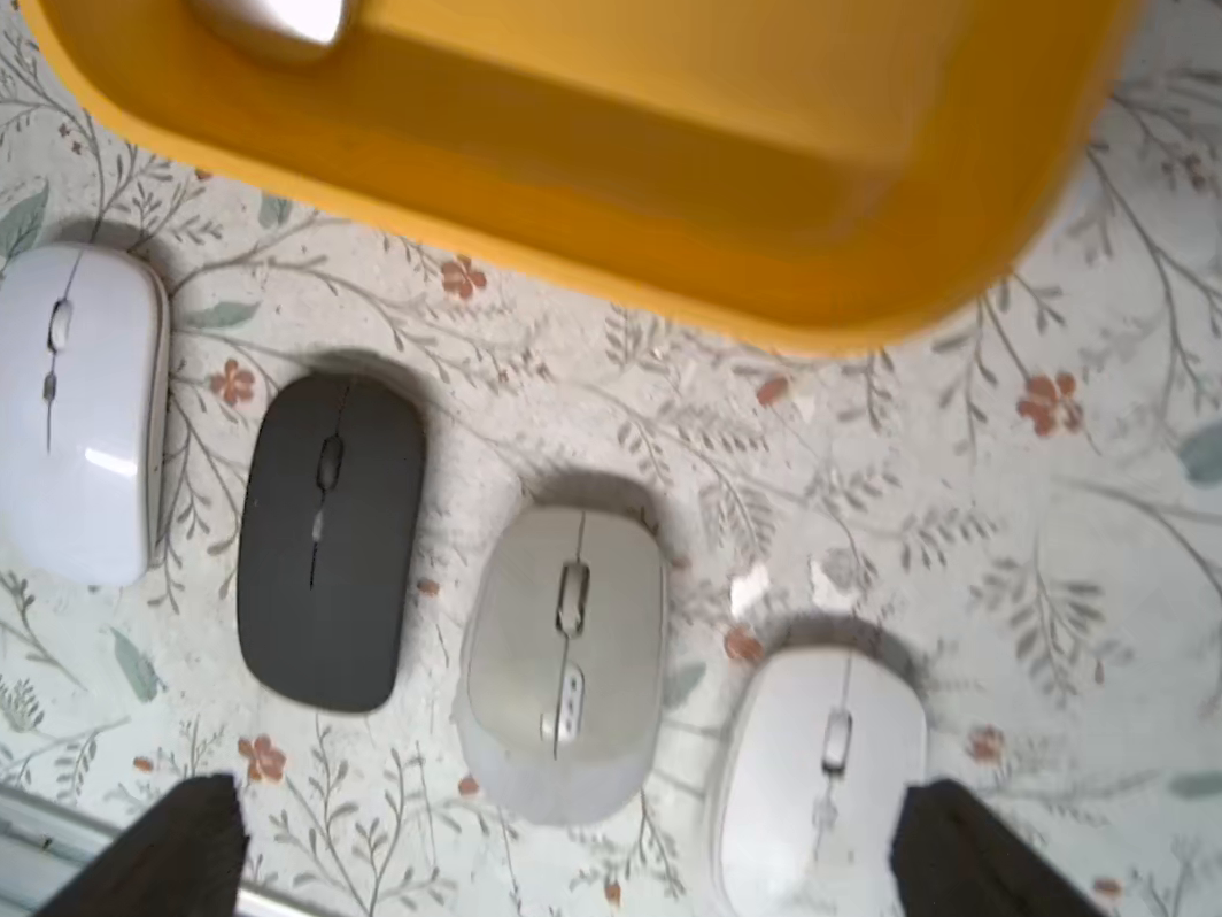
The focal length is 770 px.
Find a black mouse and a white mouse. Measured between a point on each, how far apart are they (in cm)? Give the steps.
Black mouse: at (337, 475), depth ≈ 24.5 cm
White mouse: at (76, 326), depth ≈ 24.8 cm
Difference across the image ≈ 9.5 cm
Depth difference = 24.8 − 24.5 = 0.3 cm
Straight-line distance = √(difference across the image² + depth difference²) = √(9.5² + 0.3²) = 9.5 cm
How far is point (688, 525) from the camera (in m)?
0.255
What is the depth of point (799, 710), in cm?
24.9
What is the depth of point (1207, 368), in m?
0.225
